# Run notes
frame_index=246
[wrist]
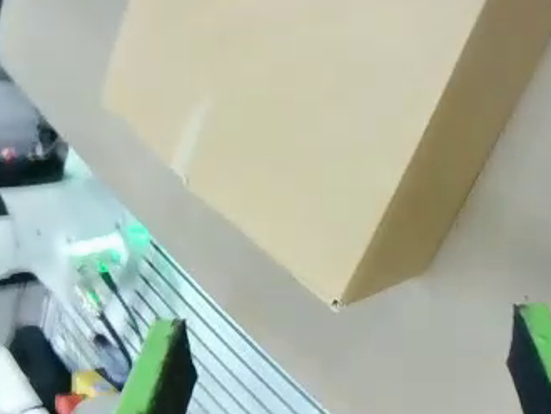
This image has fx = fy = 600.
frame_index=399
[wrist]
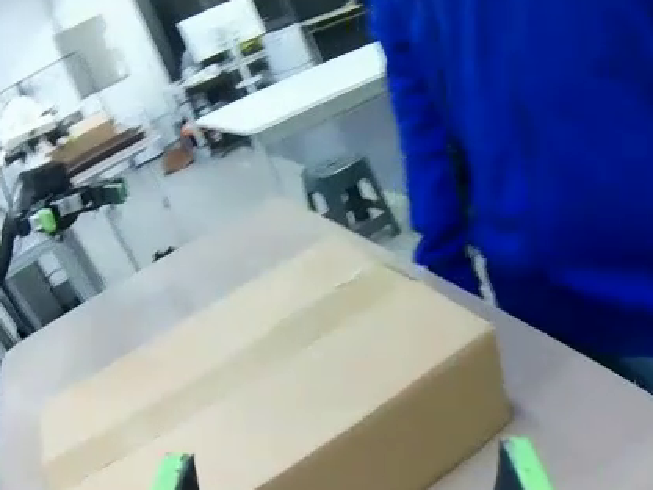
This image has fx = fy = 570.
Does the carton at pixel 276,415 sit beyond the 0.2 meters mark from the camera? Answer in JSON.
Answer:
{"result": true}
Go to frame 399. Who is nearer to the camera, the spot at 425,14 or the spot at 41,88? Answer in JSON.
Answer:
{"result": "spot at 425,14"}
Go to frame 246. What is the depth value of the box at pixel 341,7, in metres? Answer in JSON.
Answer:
{"result_m": 0.290}
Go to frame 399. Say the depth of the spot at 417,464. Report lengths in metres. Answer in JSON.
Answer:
{"result_m": 0.389}
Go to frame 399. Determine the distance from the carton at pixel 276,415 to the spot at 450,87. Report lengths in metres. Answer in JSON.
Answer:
{"result_m": 0.345}
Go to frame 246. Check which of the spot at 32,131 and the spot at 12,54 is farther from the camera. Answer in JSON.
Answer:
{"result": "spot at 32,131"}
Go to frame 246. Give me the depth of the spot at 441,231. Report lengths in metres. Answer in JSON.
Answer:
{"result_m": 0.368}
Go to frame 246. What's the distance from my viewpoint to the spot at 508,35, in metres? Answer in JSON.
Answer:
{"result_m": 0.276}
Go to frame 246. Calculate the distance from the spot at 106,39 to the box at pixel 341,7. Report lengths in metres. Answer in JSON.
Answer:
{"result_m": 0.393}
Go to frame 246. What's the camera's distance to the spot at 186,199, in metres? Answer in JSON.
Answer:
{"result_m": 0.547}
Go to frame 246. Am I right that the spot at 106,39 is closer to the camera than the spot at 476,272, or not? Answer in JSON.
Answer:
{"result": false}
